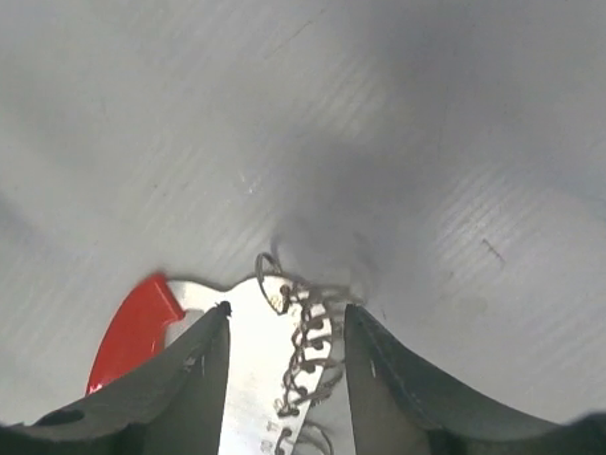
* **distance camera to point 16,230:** 20 centimeters.
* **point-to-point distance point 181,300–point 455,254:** 10 centimeters.
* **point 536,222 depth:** 17 centimeters.
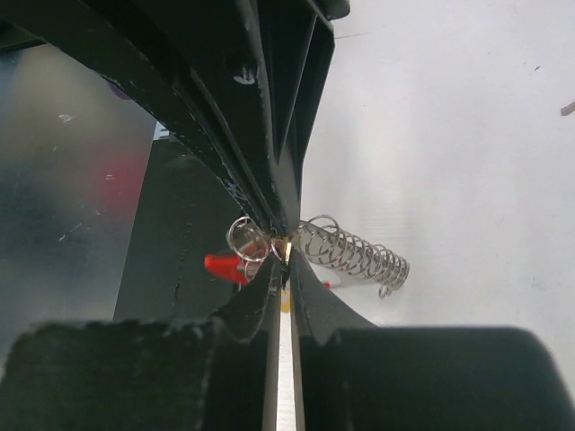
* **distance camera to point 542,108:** 34 centimeters.
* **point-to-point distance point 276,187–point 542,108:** 35 centimeters.
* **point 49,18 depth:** 8 centimeters.
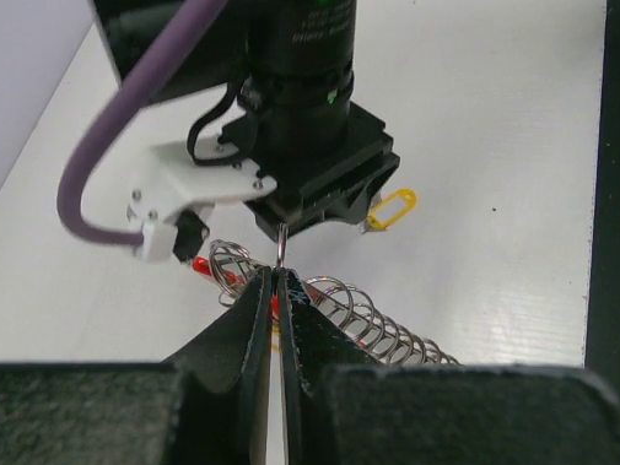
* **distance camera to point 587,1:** 47 centimeters.
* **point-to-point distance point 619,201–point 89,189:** 55 centimeters.
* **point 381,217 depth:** 44 centimeters.
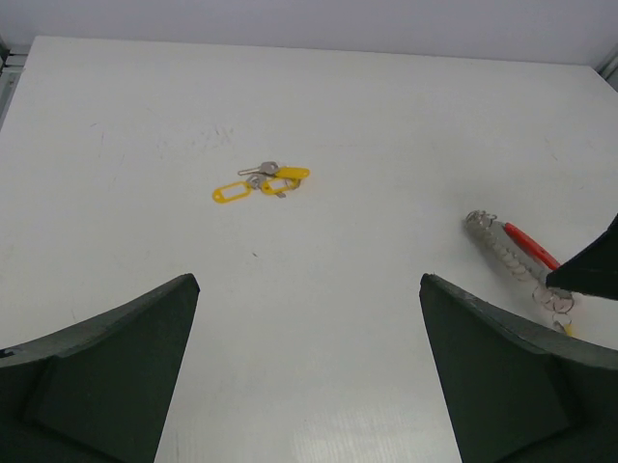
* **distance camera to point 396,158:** 55 centimeters.
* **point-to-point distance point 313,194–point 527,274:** 28 centimeters.
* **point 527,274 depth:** 45 centimeters.
